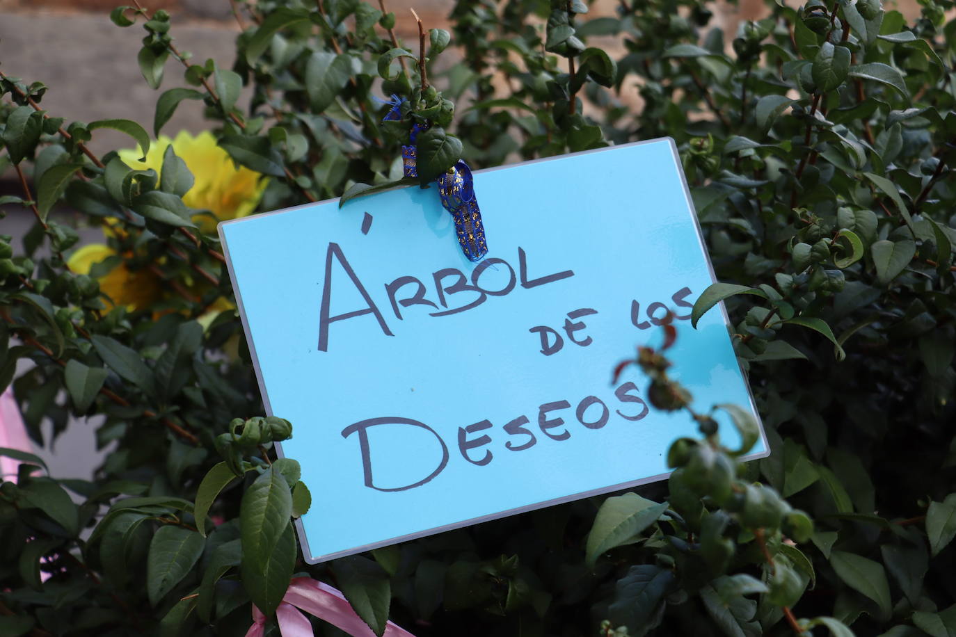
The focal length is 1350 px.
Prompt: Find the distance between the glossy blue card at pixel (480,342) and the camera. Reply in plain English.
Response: The glossy blue card at pixel (480,342) appears at a camera distance of 62.4 cm.

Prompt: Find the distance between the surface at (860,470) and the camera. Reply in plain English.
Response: The surface at (860,470) appears at a camera distance of 66.3 cm.

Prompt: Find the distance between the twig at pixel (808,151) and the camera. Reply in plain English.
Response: The twig at pixel (808,151) appears at a camera distance of 65.9 cm.

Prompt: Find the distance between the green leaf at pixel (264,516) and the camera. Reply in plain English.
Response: The green leaf at pixel (264,516) appears at a camera distance of 53.9 cm.

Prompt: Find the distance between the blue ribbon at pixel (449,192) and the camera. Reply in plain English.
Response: The blue ribbon at pixel (449,192) appears at a camera distance of 62.8 cm.

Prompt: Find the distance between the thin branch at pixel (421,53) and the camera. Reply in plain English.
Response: The thin branch at pixel (421,53) appears at a camera distance of 59.3 cm.

